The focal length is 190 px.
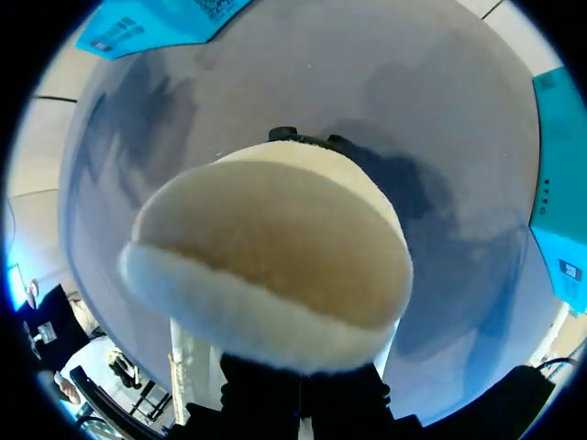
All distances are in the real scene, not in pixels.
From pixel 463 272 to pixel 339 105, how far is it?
173mm

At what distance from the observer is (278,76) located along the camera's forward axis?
114 millimetres

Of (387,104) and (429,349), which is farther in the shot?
(429,349)

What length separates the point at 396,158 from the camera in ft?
0.389

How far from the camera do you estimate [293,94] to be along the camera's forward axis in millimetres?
116

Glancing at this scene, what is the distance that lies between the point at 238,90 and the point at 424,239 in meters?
0.185

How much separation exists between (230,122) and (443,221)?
17.9 centimetres

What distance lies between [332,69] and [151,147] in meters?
0.176

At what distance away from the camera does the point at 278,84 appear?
115mm

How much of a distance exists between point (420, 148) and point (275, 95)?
11.2cm

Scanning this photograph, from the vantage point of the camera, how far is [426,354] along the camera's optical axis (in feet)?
0.479

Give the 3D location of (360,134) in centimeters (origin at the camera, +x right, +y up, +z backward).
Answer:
(3.7, 6.2, -11.8)

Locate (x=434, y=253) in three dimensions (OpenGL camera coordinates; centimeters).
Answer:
(10.1, -2.2, -12.8)

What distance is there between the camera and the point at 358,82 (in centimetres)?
11.0

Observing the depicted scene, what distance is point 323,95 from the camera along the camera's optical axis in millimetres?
115

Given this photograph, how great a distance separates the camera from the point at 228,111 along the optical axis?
0.398 feet

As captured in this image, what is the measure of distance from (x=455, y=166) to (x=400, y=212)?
64 millimetres

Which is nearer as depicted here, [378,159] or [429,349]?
[378,159]

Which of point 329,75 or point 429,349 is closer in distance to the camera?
point 329,75

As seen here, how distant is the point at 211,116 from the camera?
12.3 centimetres

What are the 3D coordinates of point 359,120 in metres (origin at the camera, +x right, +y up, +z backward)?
(0.036, 0.073, -0.116)
